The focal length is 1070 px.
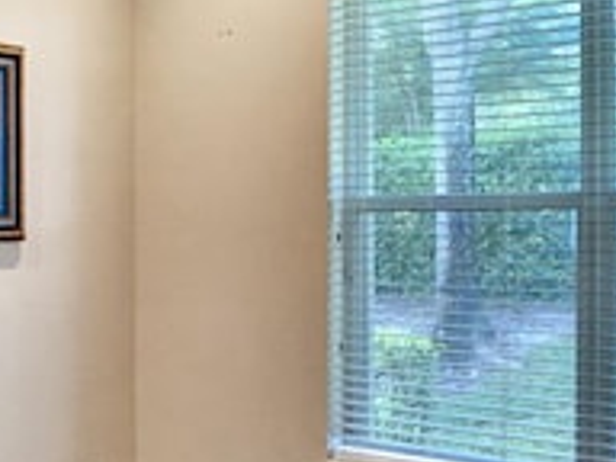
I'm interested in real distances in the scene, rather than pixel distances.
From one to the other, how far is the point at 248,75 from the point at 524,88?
3.37ft

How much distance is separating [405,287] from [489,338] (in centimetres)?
33

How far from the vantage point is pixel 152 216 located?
4.11m

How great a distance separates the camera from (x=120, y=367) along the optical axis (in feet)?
13.5

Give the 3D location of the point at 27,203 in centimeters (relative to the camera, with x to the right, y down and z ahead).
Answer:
(-99, -10, 369)

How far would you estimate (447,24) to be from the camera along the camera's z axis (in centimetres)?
346

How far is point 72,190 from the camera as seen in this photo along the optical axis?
389cm

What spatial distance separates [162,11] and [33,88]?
643mm

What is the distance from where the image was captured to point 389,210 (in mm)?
3603

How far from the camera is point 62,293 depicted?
3843 millimetres

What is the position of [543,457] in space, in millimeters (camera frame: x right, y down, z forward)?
(700, 683, 3324)

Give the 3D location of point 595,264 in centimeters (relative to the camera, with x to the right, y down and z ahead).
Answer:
(82, 10, 321)

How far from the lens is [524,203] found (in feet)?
10.9

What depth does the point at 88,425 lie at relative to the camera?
3961mm

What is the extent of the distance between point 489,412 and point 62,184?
169 centimetres

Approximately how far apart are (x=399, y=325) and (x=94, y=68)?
149 cm

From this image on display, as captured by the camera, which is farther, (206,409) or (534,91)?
(206,409)

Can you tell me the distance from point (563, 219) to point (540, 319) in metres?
0.31

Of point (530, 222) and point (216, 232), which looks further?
point (216, 232)

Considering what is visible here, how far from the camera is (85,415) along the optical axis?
395 centimetres
